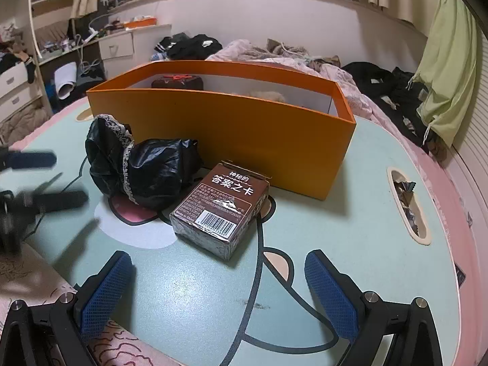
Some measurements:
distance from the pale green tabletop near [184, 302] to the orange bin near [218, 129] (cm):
11
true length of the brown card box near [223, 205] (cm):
6
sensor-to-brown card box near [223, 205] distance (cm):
13
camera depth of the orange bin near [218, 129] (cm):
15
